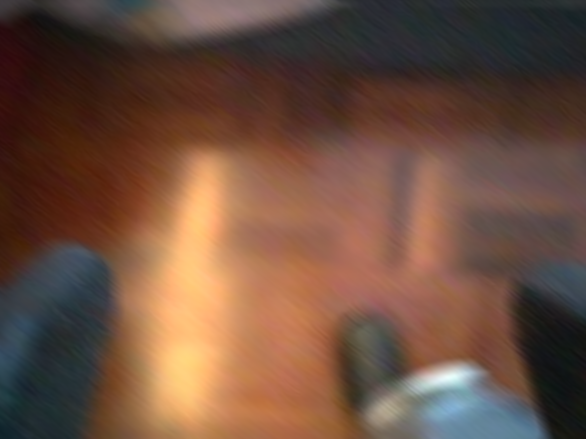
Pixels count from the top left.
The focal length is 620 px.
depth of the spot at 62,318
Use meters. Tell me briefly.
Around 0.075 m.
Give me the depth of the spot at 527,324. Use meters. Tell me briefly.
The spot at 527,324 sits about 0.097 m away.
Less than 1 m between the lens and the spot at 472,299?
yes
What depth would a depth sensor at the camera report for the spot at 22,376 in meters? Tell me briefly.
Roughly 0.063 m from the viewpoint.
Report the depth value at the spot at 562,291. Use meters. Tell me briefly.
That's 0.089 m.
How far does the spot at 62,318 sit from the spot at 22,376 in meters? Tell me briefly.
About 0.013 m apart.
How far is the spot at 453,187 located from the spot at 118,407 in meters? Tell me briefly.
approx 0.442 m
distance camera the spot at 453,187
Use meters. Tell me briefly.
It's roughly 0.671 m from the lens.
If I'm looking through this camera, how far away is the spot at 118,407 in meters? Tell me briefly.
Somewhere near 0.669 m.
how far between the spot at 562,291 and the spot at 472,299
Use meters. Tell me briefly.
My estimate is 0.597 m.
